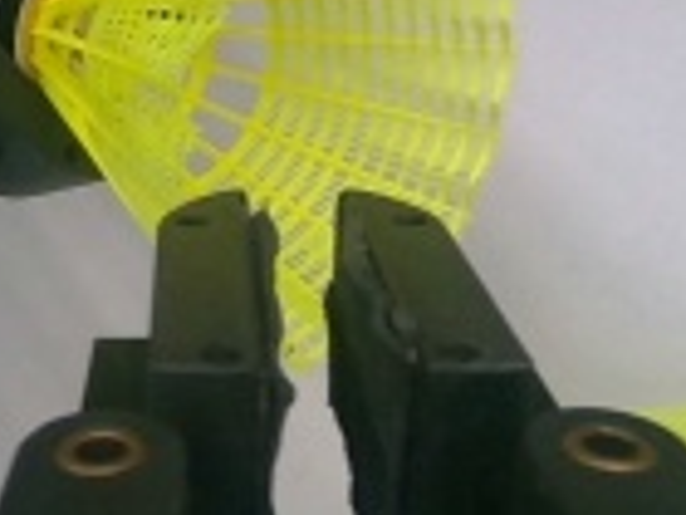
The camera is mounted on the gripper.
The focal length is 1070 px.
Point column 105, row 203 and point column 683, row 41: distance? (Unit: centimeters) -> The vector from point column 105, row 203 to point column 683, row 41 has a length of 14.2 cm.
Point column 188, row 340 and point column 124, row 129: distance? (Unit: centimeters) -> The vector from point column 188, row 340 to point column 124, row 129 has a length of 7.5 cm.
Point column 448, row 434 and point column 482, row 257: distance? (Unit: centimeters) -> The vector from point column 448, row 434 to point column 482, row 257 has a length of 15.6 cm.
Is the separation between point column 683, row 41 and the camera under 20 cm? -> no
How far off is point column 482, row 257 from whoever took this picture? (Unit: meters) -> From the viewpoint of this photo, point column 482, row 257 is 0.235 m away.
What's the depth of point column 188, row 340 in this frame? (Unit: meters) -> From the lens, point column 188, row 340 is about 0.080 m away.
